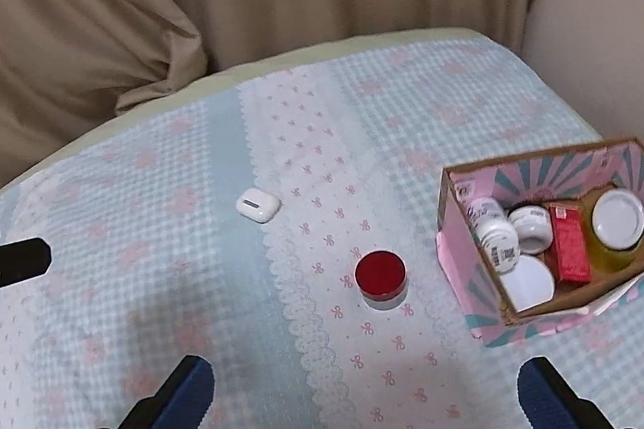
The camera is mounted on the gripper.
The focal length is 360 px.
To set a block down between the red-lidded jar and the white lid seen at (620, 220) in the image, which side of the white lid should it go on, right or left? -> Left
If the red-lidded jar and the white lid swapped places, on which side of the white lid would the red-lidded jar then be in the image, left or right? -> Right
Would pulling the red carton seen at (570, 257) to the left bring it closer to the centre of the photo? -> Yes
